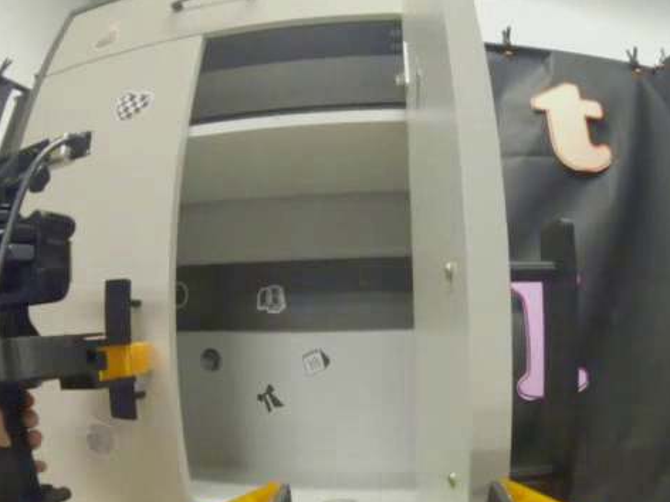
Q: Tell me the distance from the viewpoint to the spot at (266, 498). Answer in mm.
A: 130 mm
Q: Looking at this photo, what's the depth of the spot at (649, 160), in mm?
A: 929 mm
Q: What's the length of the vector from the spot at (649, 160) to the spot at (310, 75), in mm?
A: 872 mm
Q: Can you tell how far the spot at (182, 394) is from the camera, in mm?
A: 712 mm
